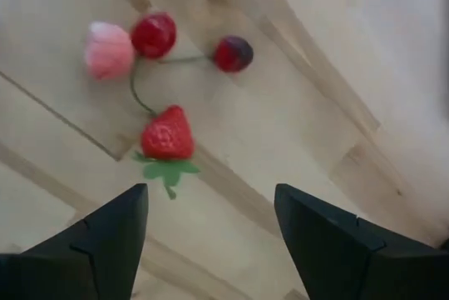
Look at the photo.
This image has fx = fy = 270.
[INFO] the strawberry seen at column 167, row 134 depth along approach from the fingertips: 5.4 centimeters.
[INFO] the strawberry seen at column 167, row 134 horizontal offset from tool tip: 2.6 centimeters to the left.
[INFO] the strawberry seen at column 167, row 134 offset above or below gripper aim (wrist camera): 0.8 centimeters up.
